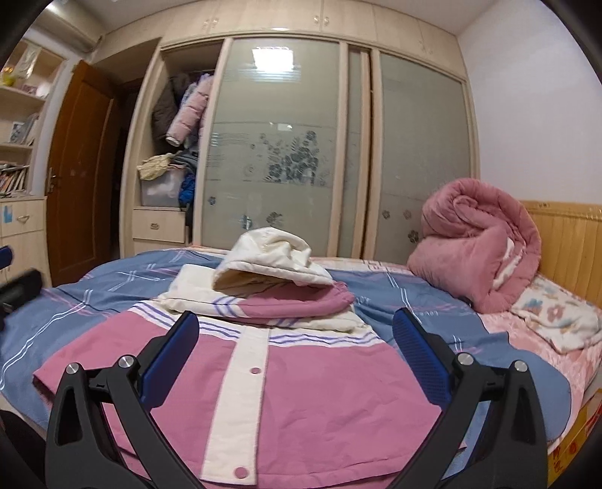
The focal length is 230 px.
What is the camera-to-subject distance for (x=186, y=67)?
1282 mm

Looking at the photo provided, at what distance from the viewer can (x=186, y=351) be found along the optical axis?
0.091 meters

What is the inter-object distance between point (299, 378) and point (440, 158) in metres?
1.527

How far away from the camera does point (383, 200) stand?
1283 mm

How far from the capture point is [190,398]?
0.718 ft

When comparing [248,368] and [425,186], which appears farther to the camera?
[425,186]

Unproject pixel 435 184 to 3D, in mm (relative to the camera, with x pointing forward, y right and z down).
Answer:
(1267, 883, -387)

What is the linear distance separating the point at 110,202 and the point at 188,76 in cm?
158.5

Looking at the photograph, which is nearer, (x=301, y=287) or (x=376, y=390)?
(x=376, y=390)

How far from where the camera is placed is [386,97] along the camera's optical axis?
3.841 ft

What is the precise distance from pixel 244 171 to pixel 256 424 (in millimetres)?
1234

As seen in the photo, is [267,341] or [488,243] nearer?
[267,341]

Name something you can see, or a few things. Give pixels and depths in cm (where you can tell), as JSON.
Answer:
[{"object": "brown door", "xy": [75, 173]}, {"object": "floral pillow", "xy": [557, 316]}, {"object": "hood", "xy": [271, 260], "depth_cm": 52.0}, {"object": "wooden headboard", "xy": [564, 245]}, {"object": "rolled pink quilt", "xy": [478, 248], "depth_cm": 68.5}, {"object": "bed", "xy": [75, 301]}]

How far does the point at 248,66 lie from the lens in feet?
3.677

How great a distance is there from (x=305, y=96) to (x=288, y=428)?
4.773ft

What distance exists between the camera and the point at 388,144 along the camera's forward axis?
1226mm

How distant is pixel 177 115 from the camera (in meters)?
1.169

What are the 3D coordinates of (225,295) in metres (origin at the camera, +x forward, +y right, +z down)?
(0.485, -0.161, 0.114)
